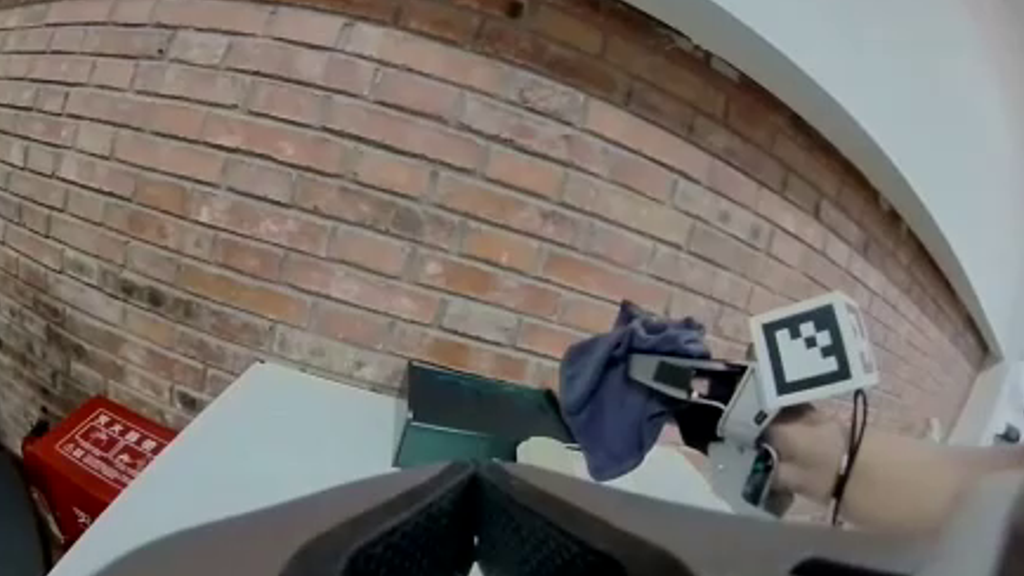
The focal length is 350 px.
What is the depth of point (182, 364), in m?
0.515
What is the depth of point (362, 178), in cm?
48.3
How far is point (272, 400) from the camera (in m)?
0.447
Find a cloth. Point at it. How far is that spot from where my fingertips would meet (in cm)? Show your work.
Where the fingertips would meet: at (500, 448), depth ≈ 11.0 cm
Cloth: at (626, 388), depth ≈ 31.5 cm
Forward = object depth − fingertip depth = 31.5 − 11.0 = 20.5 cm
Right of the fingertips ≈ 13.4 cm
Down from the fingertips ≈ 4.4 cm
Distance = √(forward² + right² + down²) = √(20.5² + 13.4² + 4.4²) = 24.9 cm
